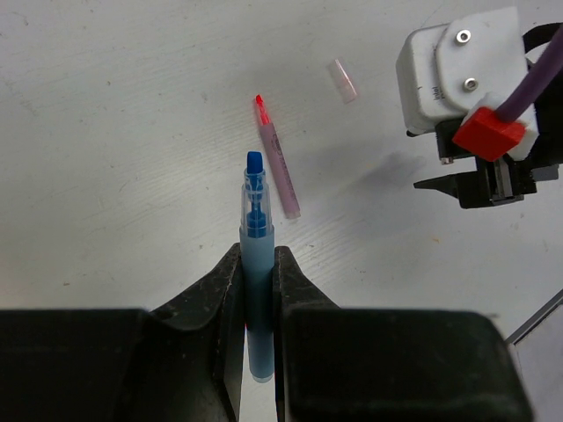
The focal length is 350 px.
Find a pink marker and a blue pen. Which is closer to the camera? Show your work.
Pink marker: pixel (268, 135), depth ≈ 28.5 cm
Blue pen: pixel (257, 229), depth ≈ 10.3 cm
Comparison: 10.3 < 28.5
Closer to the camera: blue pen
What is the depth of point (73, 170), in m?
0.240
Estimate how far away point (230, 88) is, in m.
0.281
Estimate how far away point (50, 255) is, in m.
0.233
